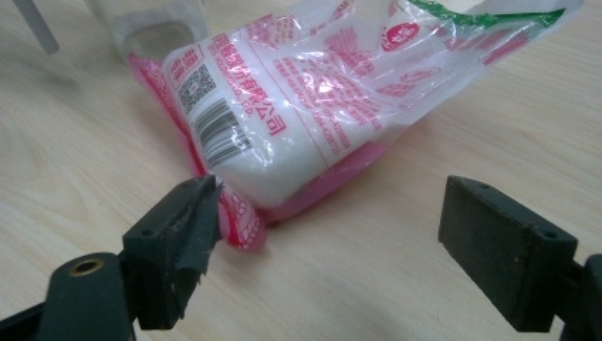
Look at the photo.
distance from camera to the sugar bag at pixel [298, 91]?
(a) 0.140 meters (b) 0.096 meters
(a)
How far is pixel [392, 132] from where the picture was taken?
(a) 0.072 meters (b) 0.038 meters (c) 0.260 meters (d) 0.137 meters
(d)
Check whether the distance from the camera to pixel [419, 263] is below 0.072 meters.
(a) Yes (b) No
(b)
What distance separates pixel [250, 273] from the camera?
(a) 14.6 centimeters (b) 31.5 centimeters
(a)
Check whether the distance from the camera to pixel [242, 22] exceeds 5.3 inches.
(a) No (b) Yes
(b)
